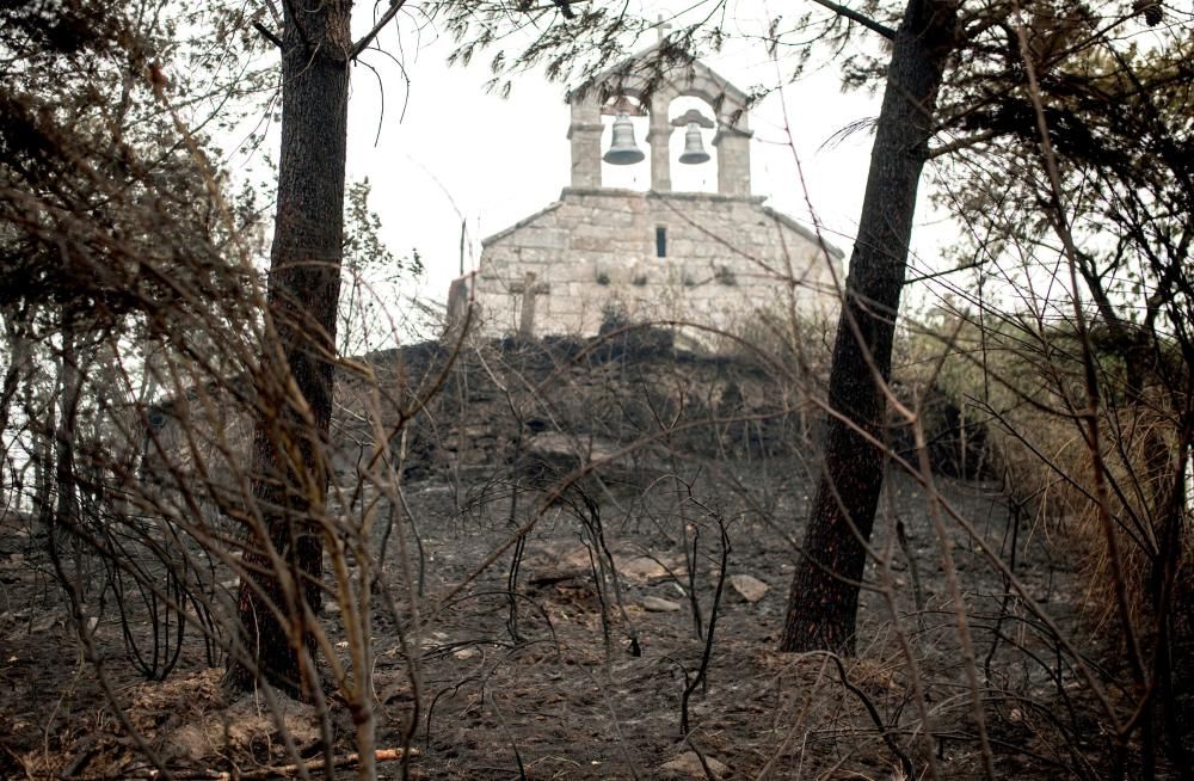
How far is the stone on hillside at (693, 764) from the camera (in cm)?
388.5
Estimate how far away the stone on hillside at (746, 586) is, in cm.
771.5
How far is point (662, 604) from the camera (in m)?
7.13
